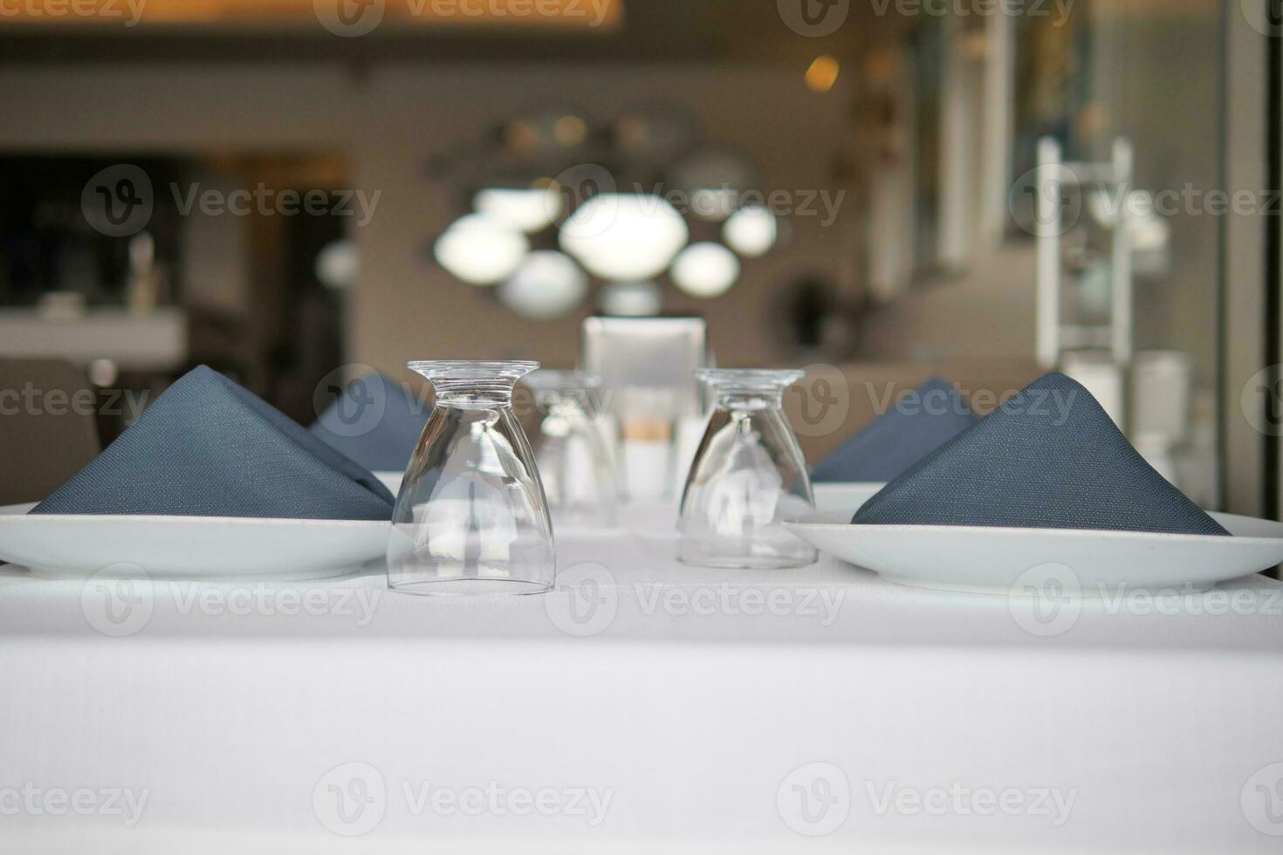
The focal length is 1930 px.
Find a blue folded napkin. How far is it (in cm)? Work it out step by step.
Location: (1038, 473)
Edges: (856, 511), (1228, 532)
Size in the image = √((1228 - 856)² + (532 - 511)²) = 373 px
True size ≈ 19.2 cm
Depth = focal length · true size / size in the image = 1930 · 19.2 / 373 = 99.3 cm
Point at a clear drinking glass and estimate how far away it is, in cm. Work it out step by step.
Location: (472, 492)
Edges: (469, 592), (475, 362)
Size in the image = √((475 - 469)² + (592 - 362)²) = 230 px
True size ≈ 11.8 cm
Depth = focal length · true size / size in the image = 1930 · 11.8 / 230 = 99.0 cm
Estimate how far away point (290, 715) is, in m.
0.826
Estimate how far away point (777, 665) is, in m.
0.833
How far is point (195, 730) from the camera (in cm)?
82.8
